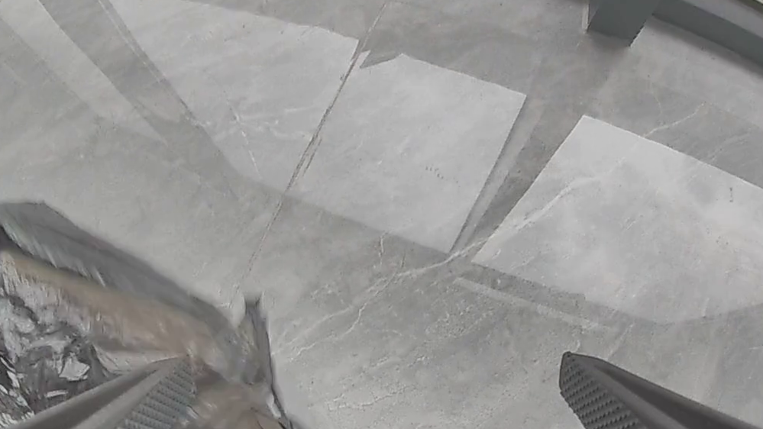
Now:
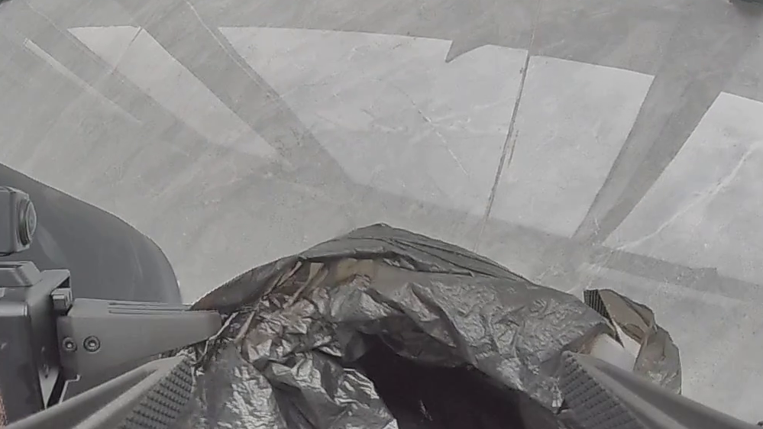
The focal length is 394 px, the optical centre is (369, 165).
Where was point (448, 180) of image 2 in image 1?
[241, 182]
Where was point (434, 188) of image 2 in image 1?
[226, 188]
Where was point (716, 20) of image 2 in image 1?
[565, 49]
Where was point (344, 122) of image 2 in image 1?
[159, 110]
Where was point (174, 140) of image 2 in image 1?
[10, 109]
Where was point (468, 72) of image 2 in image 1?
[289, 72]
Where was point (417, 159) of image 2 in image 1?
[217, 156]
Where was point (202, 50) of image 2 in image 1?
[56, 20]
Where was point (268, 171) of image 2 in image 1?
[82, 152]
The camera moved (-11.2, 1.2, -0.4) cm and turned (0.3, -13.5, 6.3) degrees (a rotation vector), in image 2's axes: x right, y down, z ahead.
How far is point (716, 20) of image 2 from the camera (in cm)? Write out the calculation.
In image 1: (565, 49)
Lens distortion: too large to triangulate
Depth ≈ 36.6 cm
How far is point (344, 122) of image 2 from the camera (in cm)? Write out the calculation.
In image 1: (159, 110)
Lens distortion: too large to triangulate
Depth ≈ 46.9 cm
